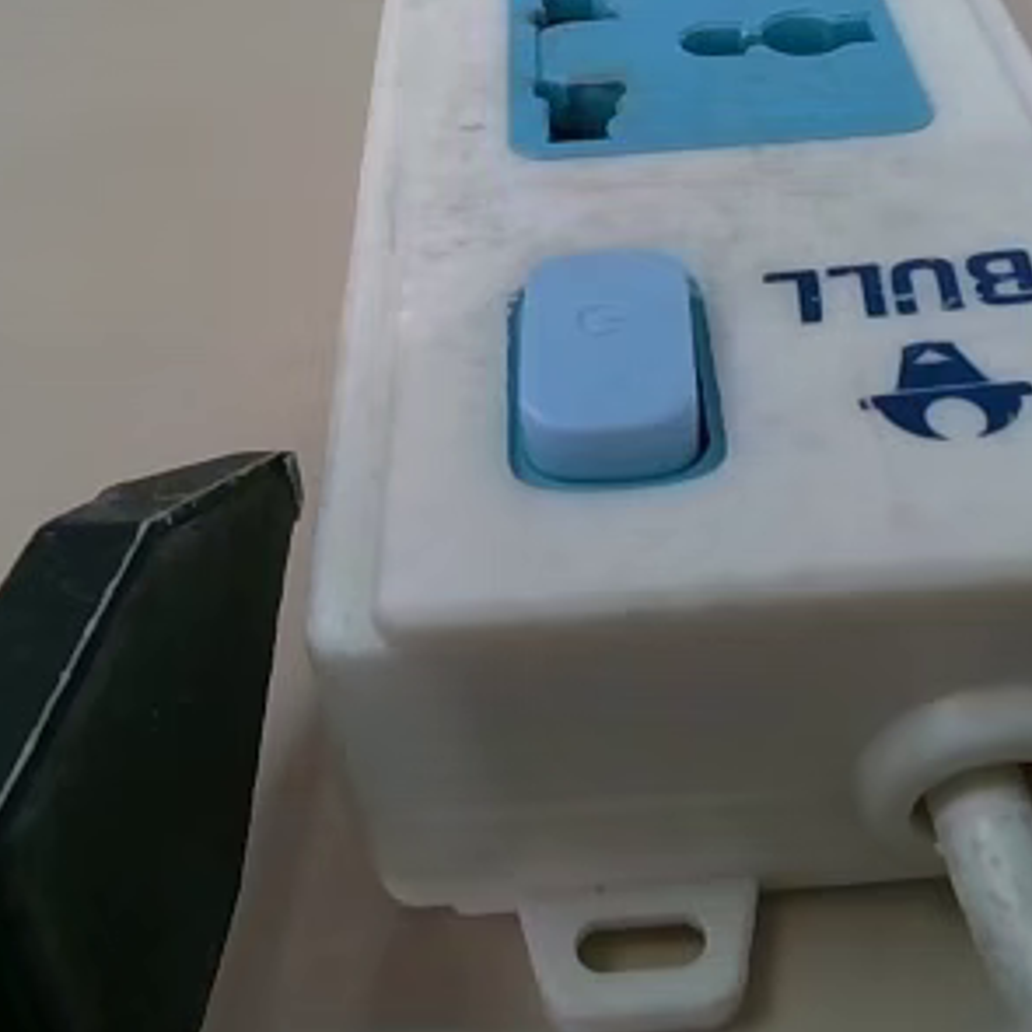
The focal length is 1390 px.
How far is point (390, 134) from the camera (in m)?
0.109
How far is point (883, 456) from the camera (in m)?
0.080
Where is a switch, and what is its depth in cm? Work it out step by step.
Location: (606, 411)
Edge pixels: (519, 365), (697, 365)
Size in pixels = 697 - 519 = 178 px
Real size ~ 1.1 cm
Distance from the camera = focal length * real size / size in pixels = 1390 * 1.1 / 178 = 8.6 cm
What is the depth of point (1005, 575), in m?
0.074
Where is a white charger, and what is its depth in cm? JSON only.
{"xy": [802, 488], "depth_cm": 7.9}
